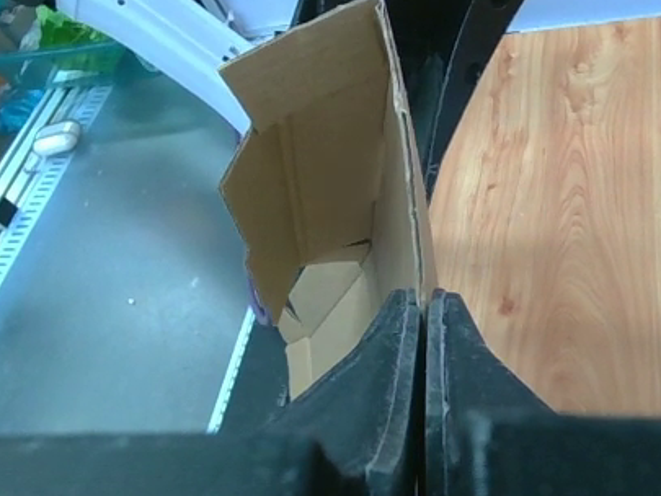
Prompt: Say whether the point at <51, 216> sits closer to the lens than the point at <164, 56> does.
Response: no

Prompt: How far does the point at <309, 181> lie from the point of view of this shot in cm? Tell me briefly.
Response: About 20.9cm.

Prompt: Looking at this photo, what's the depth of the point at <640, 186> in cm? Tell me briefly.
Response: 58.5cm or so.

